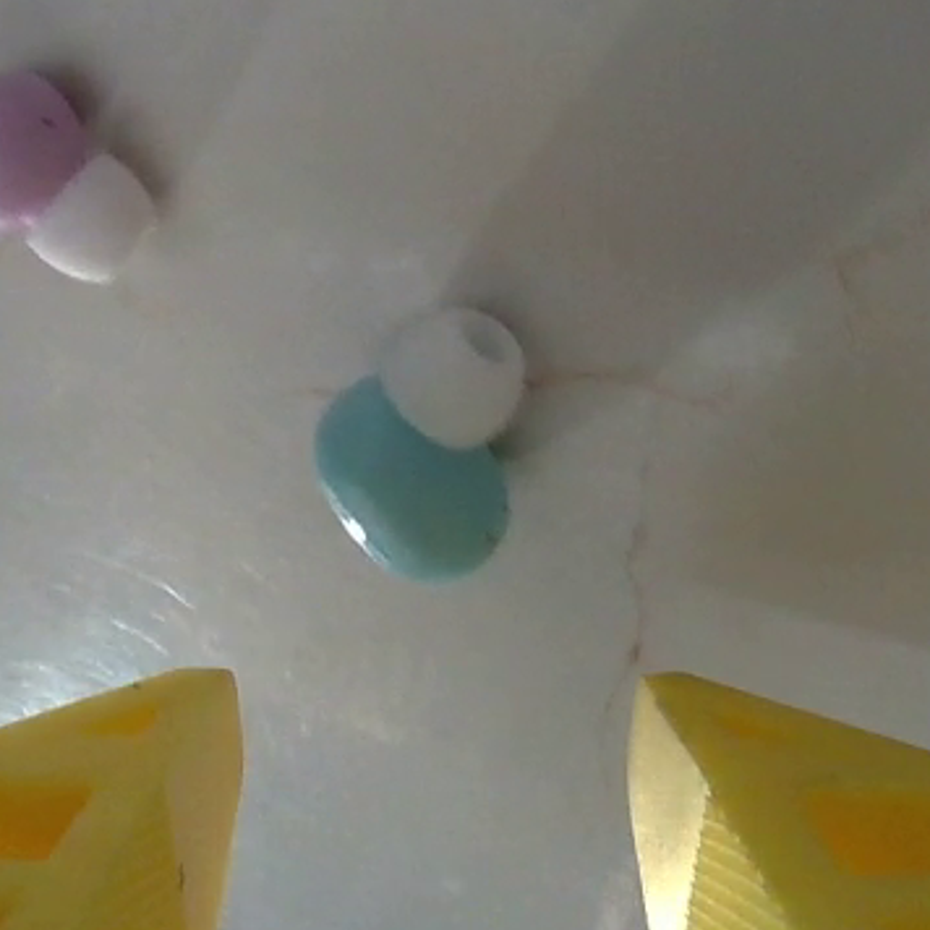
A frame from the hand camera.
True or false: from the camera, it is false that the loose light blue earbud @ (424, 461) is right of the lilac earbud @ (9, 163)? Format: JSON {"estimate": "false"}
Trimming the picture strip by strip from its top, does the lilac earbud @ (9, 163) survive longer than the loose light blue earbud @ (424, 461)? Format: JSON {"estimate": "no"}
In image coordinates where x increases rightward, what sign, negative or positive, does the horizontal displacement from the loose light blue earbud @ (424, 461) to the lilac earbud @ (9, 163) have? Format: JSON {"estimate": "negative"}
